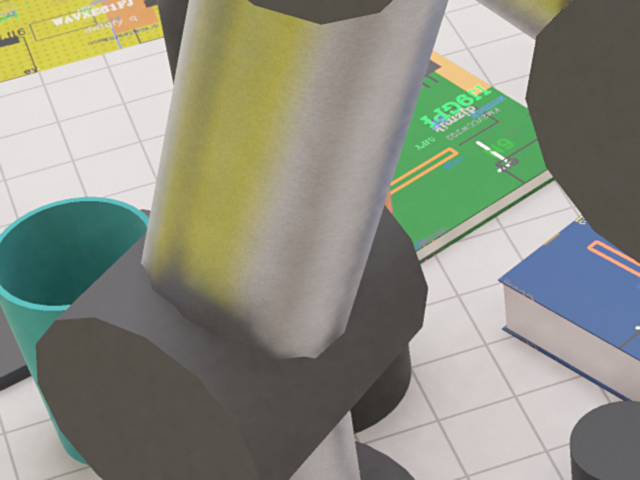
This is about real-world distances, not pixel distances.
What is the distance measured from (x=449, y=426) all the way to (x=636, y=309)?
4.10 inches

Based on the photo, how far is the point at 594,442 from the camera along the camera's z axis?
0.982 m

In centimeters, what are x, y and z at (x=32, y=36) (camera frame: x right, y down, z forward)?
(-39.0, -27.6, 298.6)

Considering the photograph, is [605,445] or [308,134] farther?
[605,445]

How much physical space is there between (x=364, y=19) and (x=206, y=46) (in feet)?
0.207

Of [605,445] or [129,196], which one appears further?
[129,196]

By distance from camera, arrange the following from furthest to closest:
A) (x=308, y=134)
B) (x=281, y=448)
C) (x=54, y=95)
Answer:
(x=54, y=95) → (x=281, y=448) → (x=308, y=134)

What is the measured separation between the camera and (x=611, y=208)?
639 millimetres

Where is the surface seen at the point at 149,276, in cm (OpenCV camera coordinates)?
(-6.4, 1.4, 82.0)

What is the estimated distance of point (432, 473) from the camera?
1019 millimetres

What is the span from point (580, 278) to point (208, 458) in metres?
0.296

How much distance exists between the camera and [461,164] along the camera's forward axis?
117.2cm

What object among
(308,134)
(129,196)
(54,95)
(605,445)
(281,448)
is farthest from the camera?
(54,95)

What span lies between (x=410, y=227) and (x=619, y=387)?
0.511 feet

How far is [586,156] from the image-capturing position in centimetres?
63.2

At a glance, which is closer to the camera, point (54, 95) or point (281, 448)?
point (281, 448)

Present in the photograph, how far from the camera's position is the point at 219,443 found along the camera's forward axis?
81.2 centimetres

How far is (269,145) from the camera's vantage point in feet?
2.360

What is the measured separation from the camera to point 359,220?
76.5 centimetres

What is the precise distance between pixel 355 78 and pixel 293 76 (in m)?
0.020

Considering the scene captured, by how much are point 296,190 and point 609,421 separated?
306 millimetres

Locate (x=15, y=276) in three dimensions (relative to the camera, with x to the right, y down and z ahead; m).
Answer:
(-0.141, 0.017, 1.019)

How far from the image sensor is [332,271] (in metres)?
0.782
